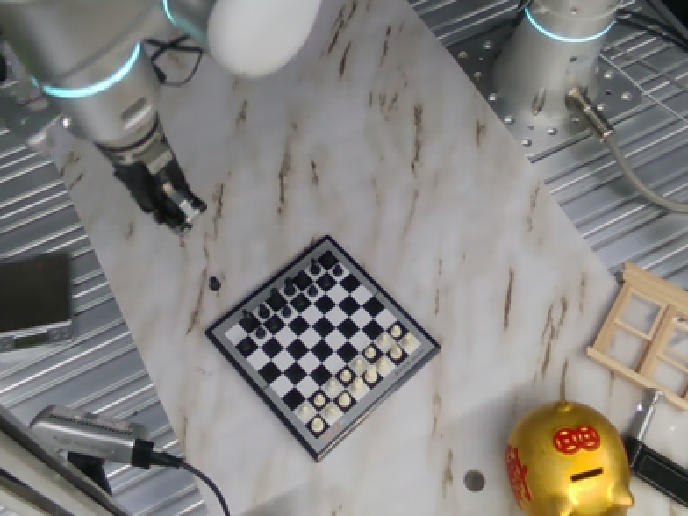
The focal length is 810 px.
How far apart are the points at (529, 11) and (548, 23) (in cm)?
3.8
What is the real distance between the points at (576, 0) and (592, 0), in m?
0.019
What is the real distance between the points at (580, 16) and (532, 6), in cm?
6.9
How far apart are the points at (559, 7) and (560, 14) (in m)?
0.011
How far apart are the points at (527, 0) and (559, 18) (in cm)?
6.2
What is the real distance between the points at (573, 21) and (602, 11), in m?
0.038
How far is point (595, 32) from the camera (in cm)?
107.4
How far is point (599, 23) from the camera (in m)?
1.057
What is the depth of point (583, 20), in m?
1.043
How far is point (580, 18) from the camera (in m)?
1.040
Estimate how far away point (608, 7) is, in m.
1.034
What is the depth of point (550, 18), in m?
1.059
